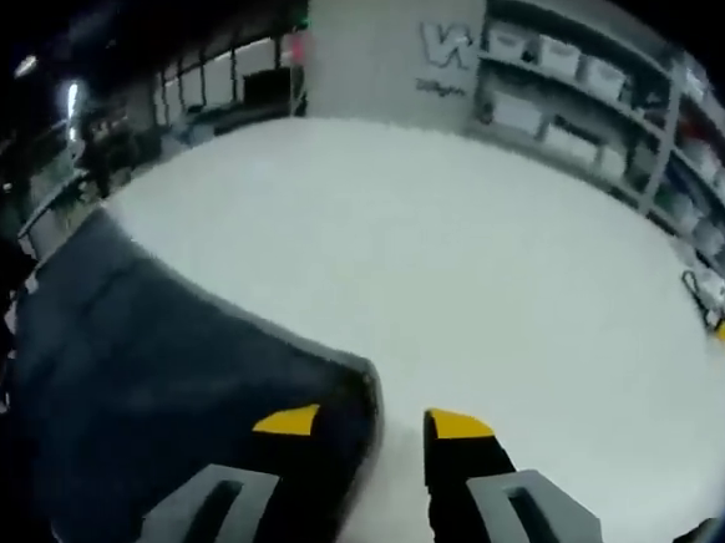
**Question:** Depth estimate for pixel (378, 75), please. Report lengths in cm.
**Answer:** approx. 206.0 centimeters

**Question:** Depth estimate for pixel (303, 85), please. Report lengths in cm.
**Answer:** approx. 217.2 centimeters

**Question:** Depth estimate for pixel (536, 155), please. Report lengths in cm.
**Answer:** approx. 180.5 centimeters

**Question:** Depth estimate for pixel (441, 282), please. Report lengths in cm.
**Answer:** approx. 21.5 centimeters

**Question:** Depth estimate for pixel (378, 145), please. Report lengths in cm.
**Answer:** approx. 56.1 centimeters

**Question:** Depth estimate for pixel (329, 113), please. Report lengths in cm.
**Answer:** approx. 247.8 centimeters

